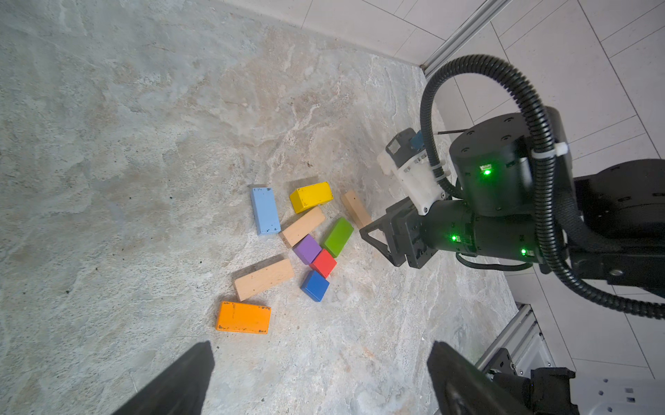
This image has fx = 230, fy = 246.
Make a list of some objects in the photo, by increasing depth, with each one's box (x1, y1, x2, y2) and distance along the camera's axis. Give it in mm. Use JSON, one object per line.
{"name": "yellow block", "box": [216, 302, 271, 334], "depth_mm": 263}
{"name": "wooden block", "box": [234, 259, 294, 301], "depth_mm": 286}
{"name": "light blue block", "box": [251, 187, 281, 235], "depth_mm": 315}
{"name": "blue cube", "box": [301, 270, 329, 302], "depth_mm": 324}
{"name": "wooden block", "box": [280, 206, 326, 248], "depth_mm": 332}
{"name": "purple cube", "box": [293, 234, 322, 265], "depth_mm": 333}
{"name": "yellow block", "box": [290, 182, 333, 213], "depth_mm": 336}
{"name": "red cube", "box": [310, 249, 337, 278], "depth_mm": 341}
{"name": "green block", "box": [322, 218, 354, 258], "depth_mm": 375}

